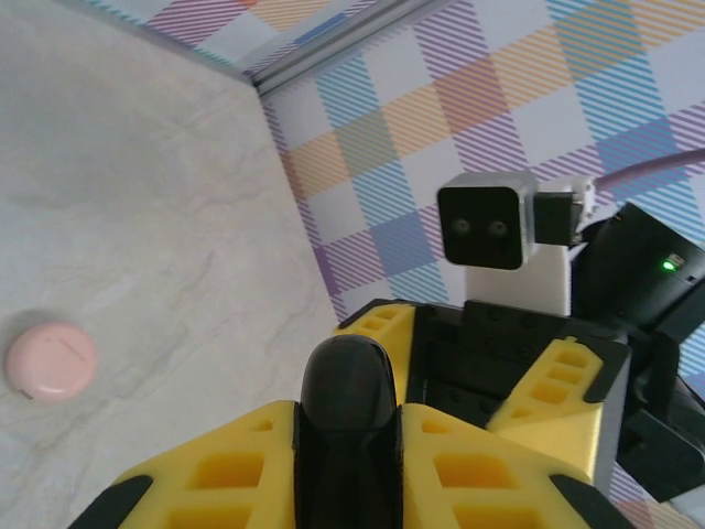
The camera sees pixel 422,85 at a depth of 66.8 cm.
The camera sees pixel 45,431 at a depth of 26.4 cm.
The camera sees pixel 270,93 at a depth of 74.4 cm.
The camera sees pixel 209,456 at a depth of 6.8 cm.
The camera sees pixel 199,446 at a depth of 7.1 cm.
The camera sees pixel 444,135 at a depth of 66.7 cm.
